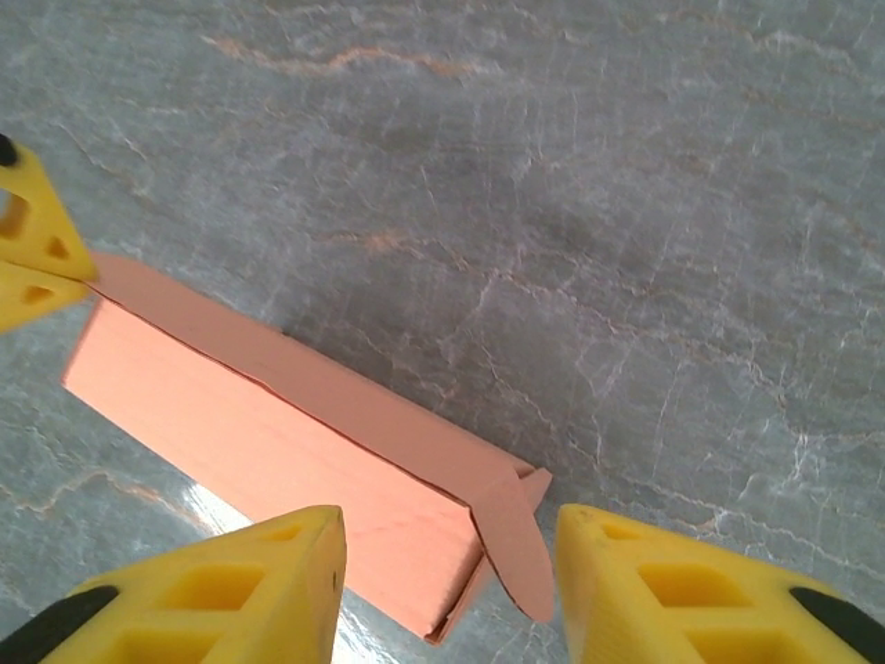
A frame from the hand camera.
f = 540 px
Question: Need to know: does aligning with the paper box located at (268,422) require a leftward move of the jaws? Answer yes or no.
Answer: Yes.

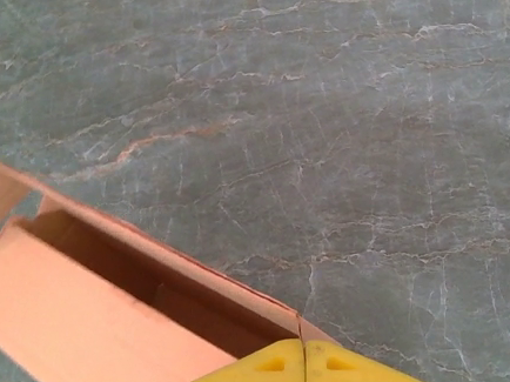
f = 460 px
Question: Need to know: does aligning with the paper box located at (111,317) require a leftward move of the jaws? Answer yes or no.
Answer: Yes.

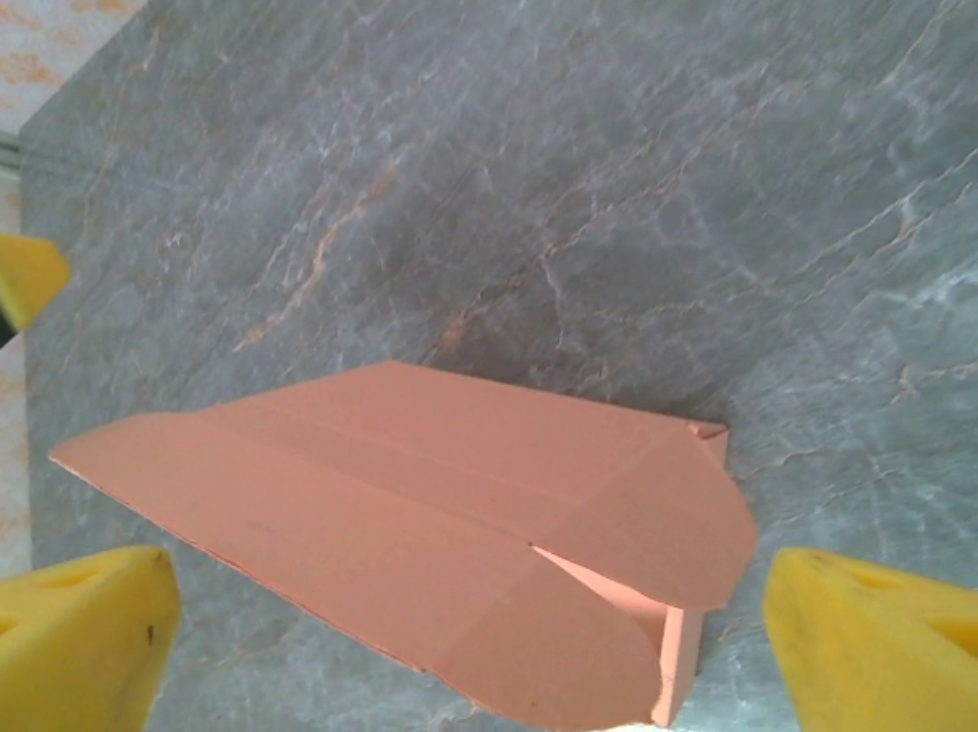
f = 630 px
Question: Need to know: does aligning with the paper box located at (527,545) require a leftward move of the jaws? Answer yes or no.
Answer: No.

